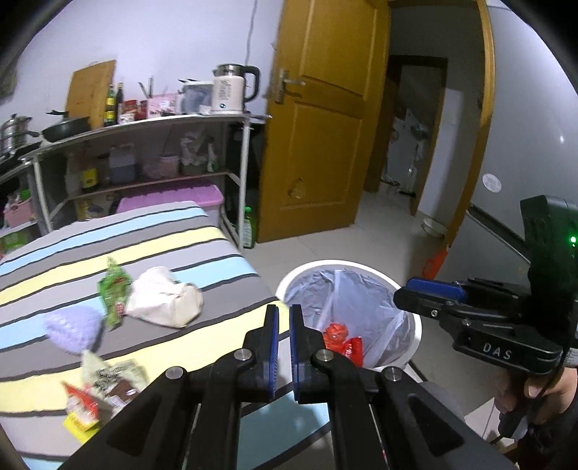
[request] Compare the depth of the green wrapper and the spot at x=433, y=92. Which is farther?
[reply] The spot at x=433, y=92
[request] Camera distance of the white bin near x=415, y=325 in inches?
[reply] Approximately 11.8in
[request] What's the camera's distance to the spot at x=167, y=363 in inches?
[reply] Approximately 6.7in
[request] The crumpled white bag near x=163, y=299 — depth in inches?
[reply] Approximately 7.7in
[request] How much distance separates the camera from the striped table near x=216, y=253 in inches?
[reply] Approximately 12.9in
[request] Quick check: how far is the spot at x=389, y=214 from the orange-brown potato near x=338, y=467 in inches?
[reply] I don't see an orange-brown potato.
